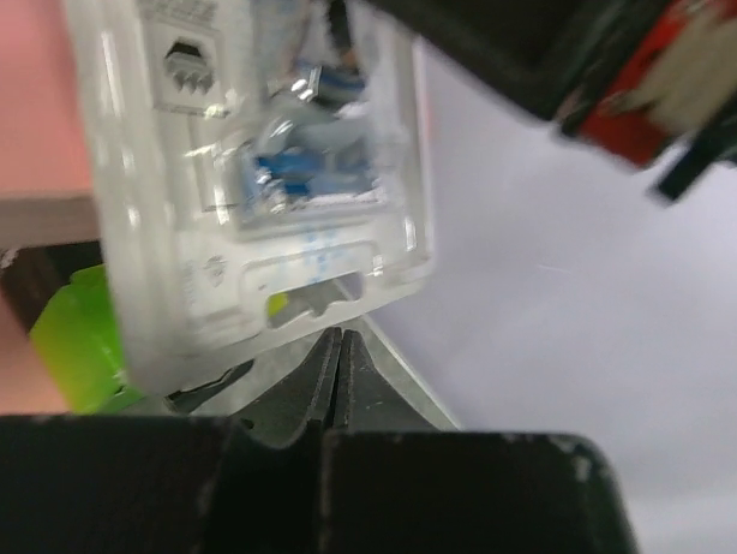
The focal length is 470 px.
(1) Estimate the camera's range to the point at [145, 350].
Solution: 7.6 cm
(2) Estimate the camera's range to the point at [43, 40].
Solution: 8.2 cm
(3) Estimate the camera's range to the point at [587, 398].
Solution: 42.3 cm
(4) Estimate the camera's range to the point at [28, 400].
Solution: 19.3 cm
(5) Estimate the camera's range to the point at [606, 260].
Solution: 36.3 cm
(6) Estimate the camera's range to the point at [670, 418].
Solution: 40.2 cm
